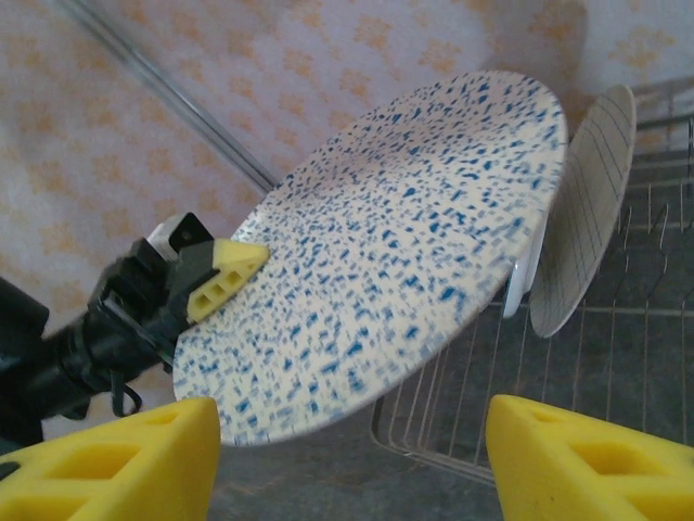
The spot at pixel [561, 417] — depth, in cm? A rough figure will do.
8 centimetres
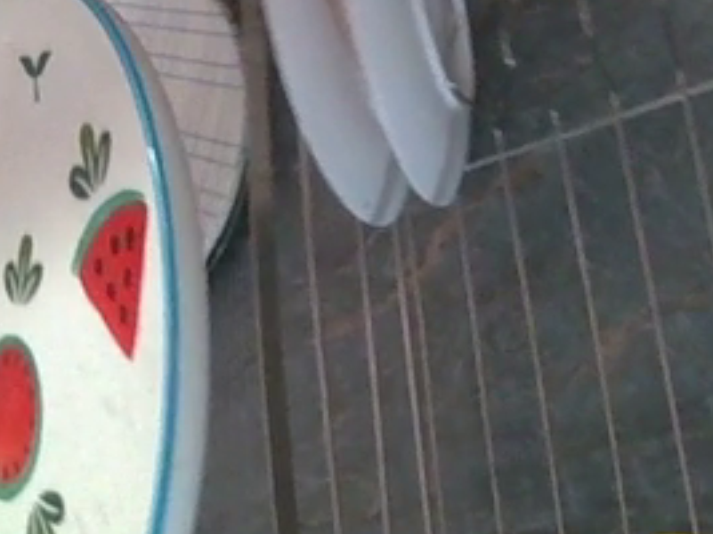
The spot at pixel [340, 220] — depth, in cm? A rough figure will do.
61 centimetres
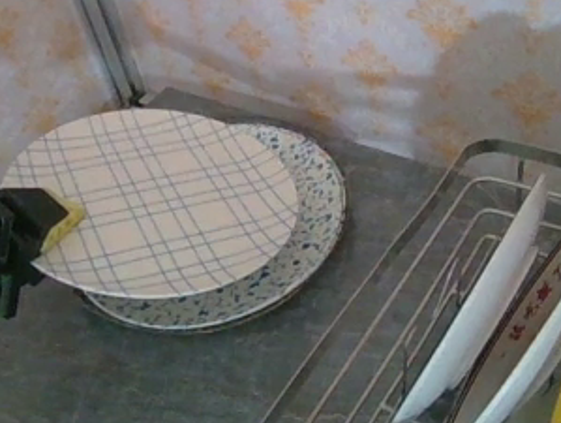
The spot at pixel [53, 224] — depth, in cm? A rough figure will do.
54 centimetres
